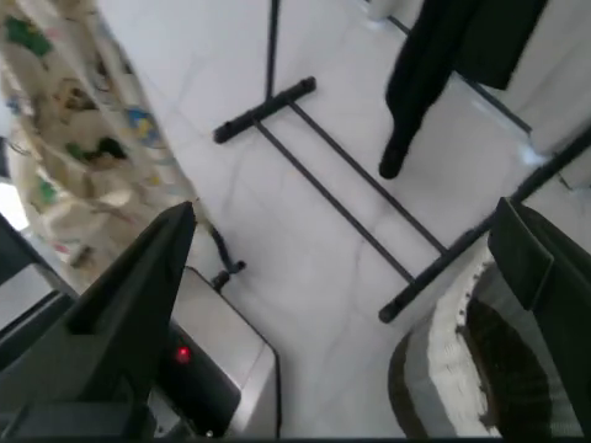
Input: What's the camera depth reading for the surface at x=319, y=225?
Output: 114.4 cm
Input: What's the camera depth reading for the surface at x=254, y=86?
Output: 134.2 cm
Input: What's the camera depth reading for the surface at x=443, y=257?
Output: 109.9 cm
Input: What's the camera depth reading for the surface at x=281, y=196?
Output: 117.2 cm
